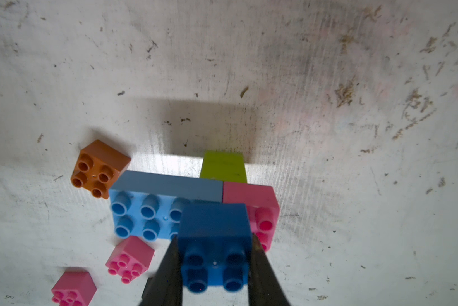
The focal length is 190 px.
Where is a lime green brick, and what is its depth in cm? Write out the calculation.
Pixel: (222, 166)
Opposite edges: (202, 164), (245, 168)
Size in the image = sqrt((245 - 202)^2 + (168 - 164)^2) = 43 px
Real size: about 3.2 cm
Distance = focal length * real size / size in the image = 190 * 3.2 / 43 = 14.1 cm
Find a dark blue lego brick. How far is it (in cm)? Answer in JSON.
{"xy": [215, 227], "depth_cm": 8.1}
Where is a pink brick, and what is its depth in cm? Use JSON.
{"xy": [261, 207], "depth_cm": 9.7}
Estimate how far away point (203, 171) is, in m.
0.130
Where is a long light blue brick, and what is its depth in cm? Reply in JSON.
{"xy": [145, 207], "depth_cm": 10.3}
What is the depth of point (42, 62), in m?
0.136
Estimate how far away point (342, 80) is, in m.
0.135
